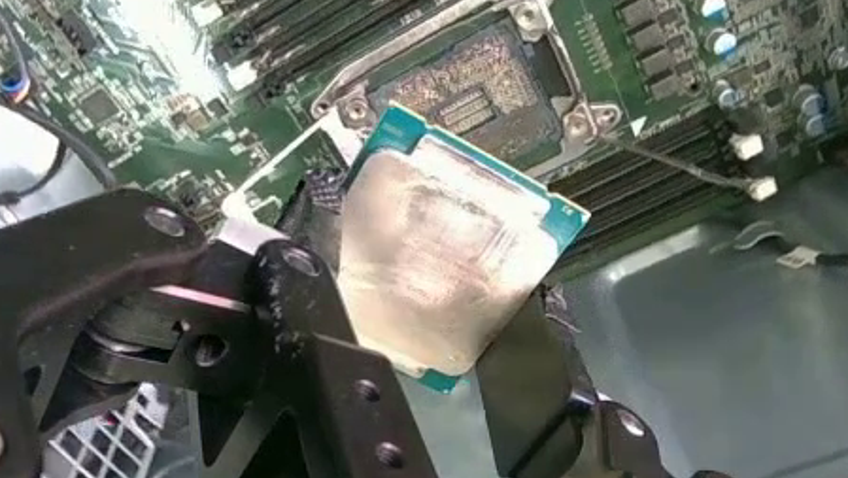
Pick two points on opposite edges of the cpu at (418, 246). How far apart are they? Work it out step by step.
Physical size: about 4.2 cm
Edges: (341, 202), (520, 305)
Size in pixels = sqrt((520 - 341)^2 + (305 - 202)^2) = 207 px
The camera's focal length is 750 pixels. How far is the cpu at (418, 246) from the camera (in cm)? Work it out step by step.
Depth = focal length * physical size / size in pixels = 750 * 4.2 / 207 = 15.2 cm
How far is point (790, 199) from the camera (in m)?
0.296
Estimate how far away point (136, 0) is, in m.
0.265
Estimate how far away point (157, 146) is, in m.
0.297
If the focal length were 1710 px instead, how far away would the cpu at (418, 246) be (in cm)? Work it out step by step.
Depth = focal length * physical size / size in pixels = 1710 * 4.2 / 207 = 34.7 cm
